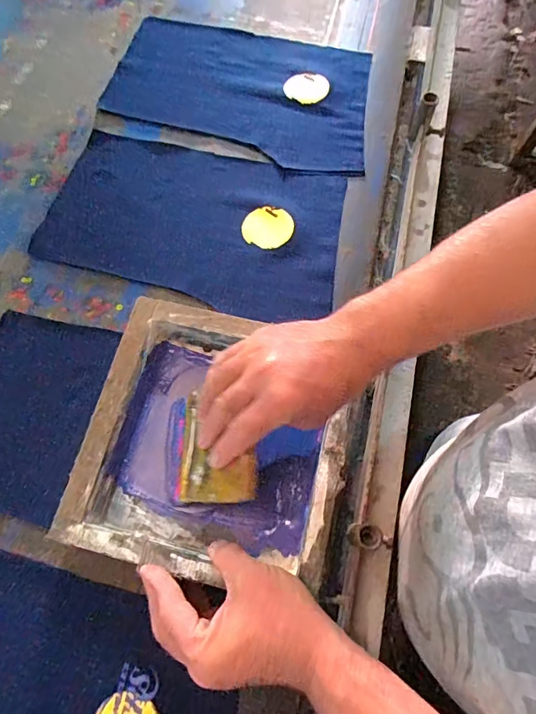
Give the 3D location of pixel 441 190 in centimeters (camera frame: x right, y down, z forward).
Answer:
(62.0, -59.3, 162.7)

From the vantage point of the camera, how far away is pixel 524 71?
76.76 inches

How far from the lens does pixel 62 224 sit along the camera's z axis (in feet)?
1.84

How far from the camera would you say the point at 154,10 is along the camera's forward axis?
2.262 feet

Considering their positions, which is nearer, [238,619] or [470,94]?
[238,619]

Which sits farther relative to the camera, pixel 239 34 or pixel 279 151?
pixel 239 34

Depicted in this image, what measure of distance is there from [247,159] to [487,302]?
1.182 feet

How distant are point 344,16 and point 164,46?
0.900 feet

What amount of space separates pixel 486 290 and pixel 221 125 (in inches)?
16.25

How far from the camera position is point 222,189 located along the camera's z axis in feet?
1.86

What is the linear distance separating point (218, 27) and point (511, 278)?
0.59 metres

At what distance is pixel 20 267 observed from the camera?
1.767 feet

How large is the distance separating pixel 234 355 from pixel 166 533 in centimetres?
18.7

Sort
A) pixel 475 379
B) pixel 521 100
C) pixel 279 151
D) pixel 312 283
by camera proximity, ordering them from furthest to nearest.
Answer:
1. pixel 521 100
2. pixel 475 379
3. pixel 279 151
4. pixel 312 283

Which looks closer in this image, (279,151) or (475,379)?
(279,151)

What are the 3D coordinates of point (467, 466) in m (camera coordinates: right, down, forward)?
(0.157, 0.087, 0.360)

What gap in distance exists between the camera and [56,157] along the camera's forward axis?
59.1 centimetres

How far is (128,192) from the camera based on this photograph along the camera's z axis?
575 millimetres

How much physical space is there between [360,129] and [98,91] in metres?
0.37

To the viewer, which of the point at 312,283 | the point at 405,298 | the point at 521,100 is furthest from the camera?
the point at 521,100

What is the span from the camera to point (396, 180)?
66.6 cm

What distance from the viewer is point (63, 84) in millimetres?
638

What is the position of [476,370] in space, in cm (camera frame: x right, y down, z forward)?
(29.7, 1.9, 65.1)
